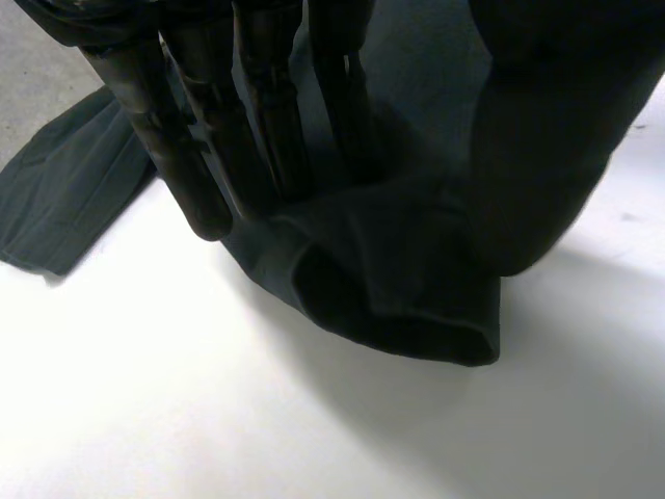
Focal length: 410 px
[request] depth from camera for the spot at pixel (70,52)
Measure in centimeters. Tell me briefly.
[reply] Maybe 63.6 cm.
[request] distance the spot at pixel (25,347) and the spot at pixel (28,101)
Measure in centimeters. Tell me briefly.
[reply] Close to 56.9 cm.
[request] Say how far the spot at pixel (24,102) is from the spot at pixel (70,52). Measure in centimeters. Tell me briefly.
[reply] Just about 10.5 cm.
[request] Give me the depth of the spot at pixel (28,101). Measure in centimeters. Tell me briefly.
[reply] Maybe 62.3 cm.
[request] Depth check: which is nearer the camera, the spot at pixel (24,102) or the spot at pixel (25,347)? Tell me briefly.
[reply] Should be the spot at pixel (25,347).
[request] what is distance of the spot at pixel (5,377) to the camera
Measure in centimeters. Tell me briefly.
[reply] About 22.0 cm.
